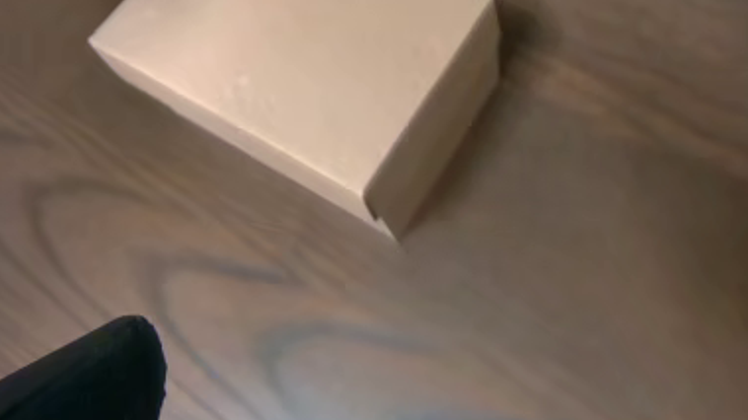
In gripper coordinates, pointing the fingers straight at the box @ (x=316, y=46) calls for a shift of 8.3 centimeters to the left and 3.2 centimeters down.
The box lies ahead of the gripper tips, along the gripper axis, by 26.5 centimeters.
